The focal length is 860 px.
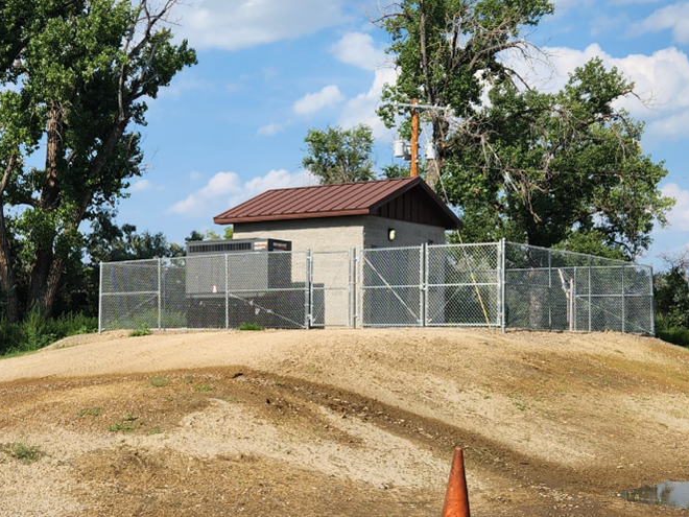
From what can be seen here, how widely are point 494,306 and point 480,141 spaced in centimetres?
1157

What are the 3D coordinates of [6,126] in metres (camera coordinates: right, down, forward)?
(-10.83, -4.22, 27.33)

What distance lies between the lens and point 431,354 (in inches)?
590

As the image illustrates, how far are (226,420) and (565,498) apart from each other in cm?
390

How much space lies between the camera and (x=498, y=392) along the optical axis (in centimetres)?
1371

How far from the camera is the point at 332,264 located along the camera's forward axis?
76.2 ft

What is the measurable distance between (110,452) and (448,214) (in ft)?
63.9

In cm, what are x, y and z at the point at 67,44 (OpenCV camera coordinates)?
(-898, -693, 2763)

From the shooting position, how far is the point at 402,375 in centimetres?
1368

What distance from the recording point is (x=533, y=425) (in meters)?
12.3

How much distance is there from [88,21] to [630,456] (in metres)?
23.1

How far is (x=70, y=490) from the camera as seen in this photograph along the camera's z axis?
7.92m

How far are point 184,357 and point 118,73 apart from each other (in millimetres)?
18835

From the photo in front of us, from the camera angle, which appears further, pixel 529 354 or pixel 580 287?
pixel 580 287

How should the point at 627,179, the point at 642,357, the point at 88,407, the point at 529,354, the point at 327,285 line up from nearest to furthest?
the point at 88,407
the point at 529,354
the point at 642,357
the point at 327,285
the point at 627,179

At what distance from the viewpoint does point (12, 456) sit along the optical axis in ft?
28.6

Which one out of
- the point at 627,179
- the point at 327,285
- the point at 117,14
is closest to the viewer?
the point at 327,285

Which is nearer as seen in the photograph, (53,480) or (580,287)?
(53,480)

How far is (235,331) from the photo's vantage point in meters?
19.2

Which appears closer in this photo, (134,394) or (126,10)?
(134,394)

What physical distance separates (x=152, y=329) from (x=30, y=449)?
1382 cm

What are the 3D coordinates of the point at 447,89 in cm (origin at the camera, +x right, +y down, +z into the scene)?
(406, -668, 3395)

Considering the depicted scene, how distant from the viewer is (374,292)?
21.7 meters
